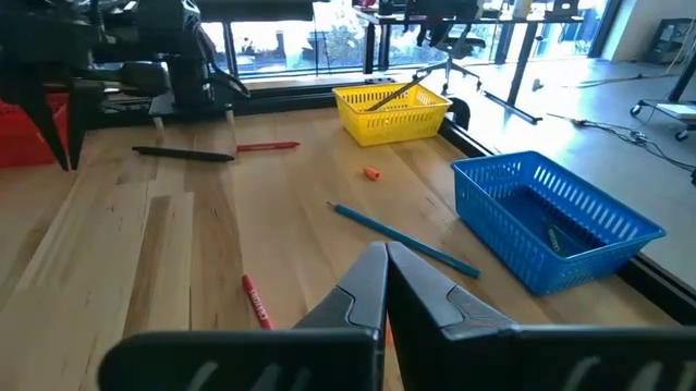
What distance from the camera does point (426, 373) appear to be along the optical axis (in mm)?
66

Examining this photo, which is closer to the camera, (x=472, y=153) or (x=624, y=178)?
(x=472, y=153)

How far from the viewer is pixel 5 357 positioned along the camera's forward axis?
0.237m

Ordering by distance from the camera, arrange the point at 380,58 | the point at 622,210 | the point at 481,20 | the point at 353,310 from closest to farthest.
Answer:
the point at 353,310 < the point at 622,210 < the point at 481,20 < the point at 380,58

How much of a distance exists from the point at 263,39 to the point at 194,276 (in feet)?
11.183

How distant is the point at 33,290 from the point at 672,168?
9.945 feet

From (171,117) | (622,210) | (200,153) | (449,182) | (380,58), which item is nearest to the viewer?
(622,210)

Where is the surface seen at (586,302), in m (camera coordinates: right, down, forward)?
(0.196, 0.088, 0.284)

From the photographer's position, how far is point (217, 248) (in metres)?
0.328

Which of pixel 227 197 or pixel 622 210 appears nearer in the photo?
pixel 622 210

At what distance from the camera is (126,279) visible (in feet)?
0.966

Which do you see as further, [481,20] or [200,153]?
[481,20]

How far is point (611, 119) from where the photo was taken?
287.3cm

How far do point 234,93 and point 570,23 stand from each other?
9.044ft

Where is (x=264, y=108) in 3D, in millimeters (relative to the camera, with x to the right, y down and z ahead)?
(-142, -148, 603)

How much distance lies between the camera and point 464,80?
11.411 ft

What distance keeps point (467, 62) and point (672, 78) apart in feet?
7.951

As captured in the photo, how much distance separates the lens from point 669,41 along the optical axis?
4101 mm

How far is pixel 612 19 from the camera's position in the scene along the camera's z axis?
4179mm

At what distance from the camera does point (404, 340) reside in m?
0.081

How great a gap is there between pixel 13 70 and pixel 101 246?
15.4 cm

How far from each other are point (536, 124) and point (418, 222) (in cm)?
283.5

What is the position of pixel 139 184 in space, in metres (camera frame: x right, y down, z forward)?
(-0.241, -0.013, 0.412)
